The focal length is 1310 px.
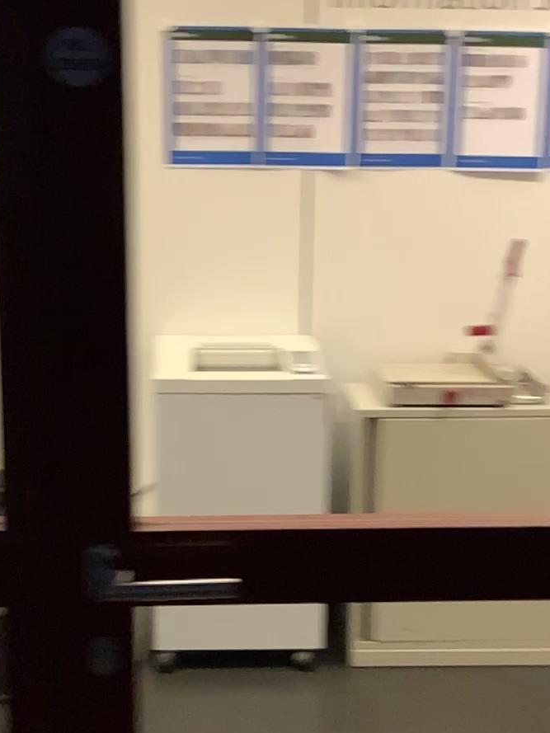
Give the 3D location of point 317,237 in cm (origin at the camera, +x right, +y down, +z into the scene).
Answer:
(13, -40, 409)

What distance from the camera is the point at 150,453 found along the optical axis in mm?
3692

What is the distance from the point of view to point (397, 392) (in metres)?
3.88

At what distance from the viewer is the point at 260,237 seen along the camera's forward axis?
407cm

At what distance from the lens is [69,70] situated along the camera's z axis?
1.38m

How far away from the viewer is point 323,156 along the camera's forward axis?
403cm

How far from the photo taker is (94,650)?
1.50m

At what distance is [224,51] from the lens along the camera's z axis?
3.95 metres

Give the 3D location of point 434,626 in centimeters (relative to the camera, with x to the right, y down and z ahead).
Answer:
(47, 76, 382)

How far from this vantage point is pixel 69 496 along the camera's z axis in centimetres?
145

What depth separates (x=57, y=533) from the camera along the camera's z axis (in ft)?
4.79
